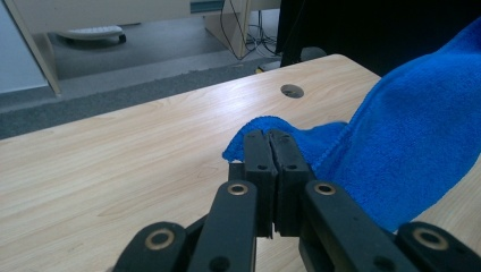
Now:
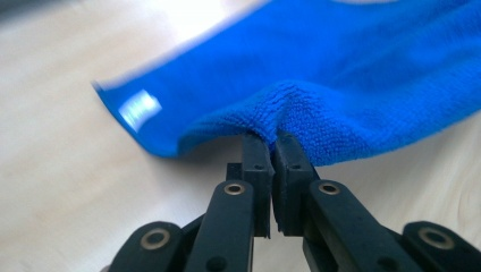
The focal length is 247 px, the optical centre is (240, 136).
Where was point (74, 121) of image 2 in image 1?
[155, 193]
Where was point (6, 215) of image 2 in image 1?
[101, 253]
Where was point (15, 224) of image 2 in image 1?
[105, 261]
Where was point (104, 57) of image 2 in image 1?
[181, 149]
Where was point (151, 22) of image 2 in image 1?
[216, 129]
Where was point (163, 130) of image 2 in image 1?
hidden
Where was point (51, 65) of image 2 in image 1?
[146, 148]
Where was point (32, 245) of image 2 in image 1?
out of view
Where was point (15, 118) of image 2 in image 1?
[117, 183]
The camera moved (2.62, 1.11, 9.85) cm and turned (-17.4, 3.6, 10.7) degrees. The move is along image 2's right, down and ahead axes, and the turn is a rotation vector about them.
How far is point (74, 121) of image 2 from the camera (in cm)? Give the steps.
In image 1: (155, 193)
Lens distortion: small
Corrected for the turn = (155, 193) rotated by (17.4, -3.6, -10.7) degrees = (145, 134)
Parallax in x = 145 - 74 = 71 px
Pixels from centre = 145 - 240 = -95 px
Depth = (focal length * move right - pixels from centre * move ahead) / parallax = (247 * 2.62 - (-95) * 9.85) / 71 = (647.14 - (-935.75)) / 71 = 1582.89 / 71 = 22.3 cm
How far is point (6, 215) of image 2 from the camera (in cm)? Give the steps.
In image 1: (101, 253)
Lens distortion: small
Corrected for the turn = (101, 253) rotated by (17.4, -3.6, -10.7) degrees = (112, 196)
Parallax in x = 112 - 6 = 106 px
Pixels from centre = 112 - 240 = -128 px
Depth = (focal length * move right - pixels from centre * move ahead) / parallax = (247 * 2.62 - (-128) * 9.85) / 106 = (647.14 - (-1260.8)) / 106 = 1907.94 / 106 = 18.0 cm
